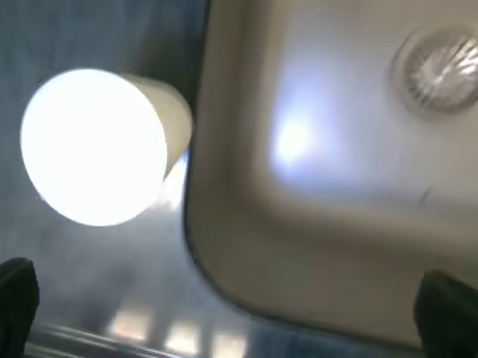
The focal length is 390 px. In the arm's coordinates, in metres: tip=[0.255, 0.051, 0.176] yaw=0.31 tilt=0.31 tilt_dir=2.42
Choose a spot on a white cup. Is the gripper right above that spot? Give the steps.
White cup: pixel (94, 145)
Going straight down, the gripper lands at: (276, 145)
Offset right in the image ≈ -0.084 m
Offset up in the image ≈ 0.013 m
Image right, in the arm's axes = (cos(yaw), sin(yaw)) = (cos(0.31), sin(0.31)) = (0.952, 0.305)
Image up, in the arm's axes = (-sin(yaw), cos(yaw)) = (-0.305, 0.952)
Move = offset right × image right + offset up × image up = -0.084 × (0.952, 0.305) + 0.013 × (-0.305, 0.952) = (-0.084, -0.013) m
Goal = tip + move = (0.255, 0.051) + (-0.084, -0.013) = (0.171, 0.038) m
Length of the move = √((-0.084)² + (-0.013)²) = 0.085 m
Lined up (within 0.02 m)? 0.085 ≥ 0.02, so no
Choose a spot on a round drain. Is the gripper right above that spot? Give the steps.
Round drain: pixel (444, 61)
Going straight down, the gripper lands at: (276, 145)
Offset right in the image ≈ 0.098 m
Offset up in the image ≈ 0.058 m
Image right, in the arm's axes = (cos(yaw), sin(yaw)) = (cos(0.31), sin(0.31)) = (0.952, 0.305)
Image up, in the arm's axes = (-sin(yaw), cos(yaw)) = (-0.305, 0.952)
Move = offset right × image right + offset up × image up = 0.098 × (0.952, 0.305) + 0.058 × (-0.305, 0.952) = (0.076, 0.085) m
Goal = tip + move = (0.255, 0.051) + (0.076, 0.085) = (0.331, 0.136) m
Length of the move = √(0.076² + 0.085²) = 0.114 m
Lined up (within 0.02 m)? 0.114 ≥ 0.02, so no
